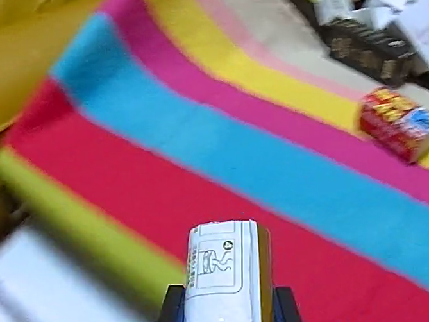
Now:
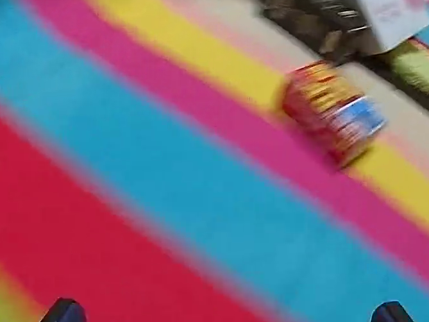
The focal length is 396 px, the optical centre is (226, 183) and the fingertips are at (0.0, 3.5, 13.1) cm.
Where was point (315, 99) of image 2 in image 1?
[383, 114]
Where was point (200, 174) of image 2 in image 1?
[311, 180]
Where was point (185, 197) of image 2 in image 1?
[303, 197]
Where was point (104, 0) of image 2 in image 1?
[209, 63]
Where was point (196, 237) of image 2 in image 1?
[322, 226]
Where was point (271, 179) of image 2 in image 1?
[362, 178]
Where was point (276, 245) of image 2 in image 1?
[376, 225]
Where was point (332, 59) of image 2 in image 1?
[392, 83]
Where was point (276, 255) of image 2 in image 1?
[377, 231]
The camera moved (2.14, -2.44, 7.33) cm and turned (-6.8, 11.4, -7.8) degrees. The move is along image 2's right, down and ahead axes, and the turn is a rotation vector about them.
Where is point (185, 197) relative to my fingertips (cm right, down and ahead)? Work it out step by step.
Same point in image 1: (303, 197)
Lens distortion: small
Without the rotation = (303, 197) rotated by (6.8, -11.4, 7.8) degrees = (224, 155)
Disparity in y = 155 - 197 = -42 px
Pixels from centre = 155 - 183 = -28 px
Depth = (focal length · move down - pixels from centre · move ahead) / disparity = (396 · (-2.44) - (-28) · 7.33) / (-42) = (-966.24 - (-205.24)) / (-42) = -761 / (-42) = 18.1 cm
Right of the camera = (x - centre x) · depth / focal length = (185 - 226) · 18.1 / 396 = -1.9 cm
Down from the camera = (y - centre y) · depth / focal length = (197 - 183) · 18.1 / 396 = 0.6 cm
Offset = (right, down, depth) - fingertips = (-1.9, 0.6, 18.1) - (0.0, 3.5, 13.1) = (-1.9, -2.9, 5.0) cm
Between the fingers? no
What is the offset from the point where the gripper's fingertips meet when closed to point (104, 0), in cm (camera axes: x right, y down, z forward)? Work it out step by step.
Same point in image 1: (209, 63)
Lens distortion: too large to triangulate
Depth by eye ≈ 25.7 cm
Right of the camera ≈ -8.9 cm
Down from the camera ≈ -13.4 cm
Offset = (right, down, depth) - fingertips = (-8.9, -13.4, 25.7) - (0.0, 3.5, 13.1) = (-8.9, -16.9, 12.6) cm
Between the fingers? no
